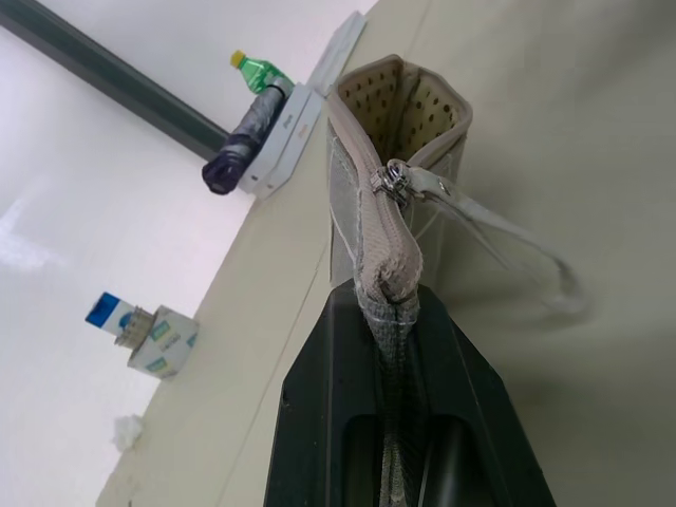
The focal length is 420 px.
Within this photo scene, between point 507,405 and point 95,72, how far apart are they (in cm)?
101.0

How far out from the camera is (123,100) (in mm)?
882

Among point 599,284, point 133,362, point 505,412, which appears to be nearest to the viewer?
point 505,412

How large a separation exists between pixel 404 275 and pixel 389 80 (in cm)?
11.7

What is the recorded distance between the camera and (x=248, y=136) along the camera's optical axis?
0.594m

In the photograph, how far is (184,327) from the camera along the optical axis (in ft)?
1.830

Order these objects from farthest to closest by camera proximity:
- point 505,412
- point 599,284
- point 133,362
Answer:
1. point 133,362
2. point 599,284
3. point 505,412

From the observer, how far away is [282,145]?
0.583 meters

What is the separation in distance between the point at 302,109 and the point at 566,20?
1.478 feet

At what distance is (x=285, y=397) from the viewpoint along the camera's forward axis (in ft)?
0.208

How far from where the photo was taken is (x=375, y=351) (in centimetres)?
6.8

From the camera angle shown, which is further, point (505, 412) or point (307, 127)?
point (307, 127)

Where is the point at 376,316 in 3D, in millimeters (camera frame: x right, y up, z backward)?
(7, -10, -70)

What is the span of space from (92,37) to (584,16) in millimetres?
964

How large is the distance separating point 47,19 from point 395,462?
1.051 metres

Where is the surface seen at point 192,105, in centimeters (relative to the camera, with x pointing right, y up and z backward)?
(-32.4, 33.8, -93.8)

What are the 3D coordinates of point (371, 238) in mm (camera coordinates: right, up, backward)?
(6, 3, -75)

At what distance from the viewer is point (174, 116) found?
898 mm

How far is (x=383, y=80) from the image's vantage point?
161 mm

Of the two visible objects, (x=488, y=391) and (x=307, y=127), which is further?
(x=307, y=127)

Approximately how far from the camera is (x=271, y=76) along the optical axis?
0.681 metres

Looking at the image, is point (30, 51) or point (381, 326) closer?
point (381, 326)
